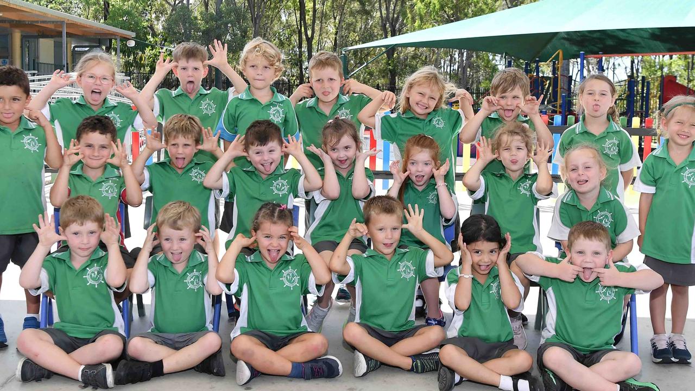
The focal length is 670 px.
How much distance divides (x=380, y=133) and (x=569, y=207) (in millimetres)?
1525

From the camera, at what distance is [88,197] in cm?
389

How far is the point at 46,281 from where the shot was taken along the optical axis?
3.80 meters

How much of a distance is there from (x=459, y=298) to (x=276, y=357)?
1077mm

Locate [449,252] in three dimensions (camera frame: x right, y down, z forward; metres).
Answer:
(0.63, 0.36, 4.17)

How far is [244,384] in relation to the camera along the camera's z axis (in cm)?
368

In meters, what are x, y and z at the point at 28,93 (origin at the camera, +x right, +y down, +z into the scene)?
(-2.11, -0.67, 4.45)

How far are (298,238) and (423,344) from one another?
3.13ft

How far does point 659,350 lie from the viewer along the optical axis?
412 centimetres

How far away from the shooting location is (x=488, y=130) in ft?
16.3

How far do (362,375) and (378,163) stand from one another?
28.4 feet

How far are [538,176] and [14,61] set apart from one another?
81.5 feet

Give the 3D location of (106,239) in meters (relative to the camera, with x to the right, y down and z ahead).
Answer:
(-1.38, 0.25, 3.84)

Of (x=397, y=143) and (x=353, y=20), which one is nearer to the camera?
(x=397, y=143)

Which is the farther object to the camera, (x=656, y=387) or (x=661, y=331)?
(x=661, y=331)

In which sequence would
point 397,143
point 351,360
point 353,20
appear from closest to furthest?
point 351,360, point 397,143, point 353,20

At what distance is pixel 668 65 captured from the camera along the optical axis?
97.5ft

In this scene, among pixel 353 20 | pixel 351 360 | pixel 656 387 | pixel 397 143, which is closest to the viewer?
pixel 656 387

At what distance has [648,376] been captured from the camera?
3895 mm

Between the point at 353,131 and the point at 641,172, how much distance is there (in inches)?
75.3

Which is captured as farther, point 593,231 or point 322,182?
point 322,182

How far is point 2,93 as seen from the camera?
4.31m

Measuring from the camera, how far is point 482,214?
4.18 m
